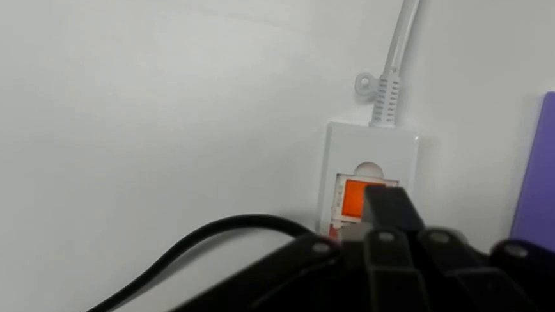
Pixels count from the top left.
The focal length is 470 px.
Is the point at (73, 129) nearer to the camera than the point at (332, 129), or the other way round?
The point at (332, 129).
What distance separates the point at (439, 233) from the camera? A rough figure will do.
13 cm.
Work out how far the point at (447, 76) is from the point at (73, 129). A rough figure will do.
23 cm.
